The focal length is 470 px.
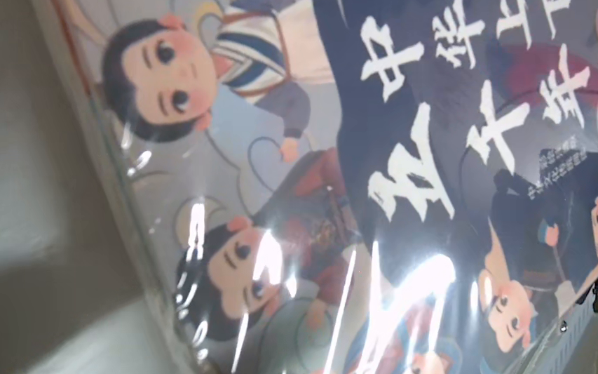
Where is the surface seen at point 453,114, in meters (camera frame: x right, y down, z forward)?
(0.045, -0.020, 0.132)

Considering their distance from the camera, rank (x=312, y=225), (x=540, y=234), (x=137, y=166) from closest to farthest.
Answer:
(x=137, y=166)
(x=312, y=225)
(x=540, y=234)

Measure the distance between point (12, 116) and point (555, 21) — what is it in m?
0.17

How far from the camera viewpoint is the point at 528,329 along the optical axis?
16.4 centimetres

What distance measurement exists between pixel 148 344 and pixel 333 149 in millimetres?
70

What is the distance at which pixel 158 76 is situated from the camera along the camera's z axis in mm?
88

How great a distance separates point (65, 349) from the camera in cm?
12.0

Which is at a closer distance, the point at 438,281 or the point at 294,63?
the point at 294,63

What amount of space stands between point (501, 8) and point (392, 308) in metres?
0.09

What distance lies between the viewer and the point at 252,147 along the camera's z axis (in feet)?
0.33

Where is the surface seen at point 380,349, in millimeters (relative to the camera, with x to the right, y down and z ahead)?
(22, 40, 126)

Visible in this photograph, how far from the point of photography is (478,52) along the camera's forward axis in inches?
5.36

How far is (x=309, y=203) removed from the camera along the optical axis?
10.8 centimetres

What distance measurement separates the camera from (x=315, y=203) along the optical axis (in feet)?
0.36

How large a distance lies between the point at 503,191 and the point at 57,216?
12.6 centimetres

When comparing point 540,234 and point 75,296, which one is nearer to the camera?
point 75,296

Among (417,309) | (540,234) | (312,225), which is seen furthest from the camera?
(540,234)

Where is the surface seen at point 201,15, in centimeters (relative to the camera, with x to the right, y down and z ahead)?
(-1.7, -3.0, 9.0)

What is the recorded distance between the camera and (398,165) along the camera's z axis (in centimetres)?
12.2

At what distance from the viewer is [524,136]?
155mm

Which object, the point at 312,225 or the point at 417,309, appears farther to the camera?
the point at 417,309

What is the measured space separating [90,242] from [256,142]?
0.05m

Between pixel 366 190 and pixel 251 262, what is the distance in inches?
1.30
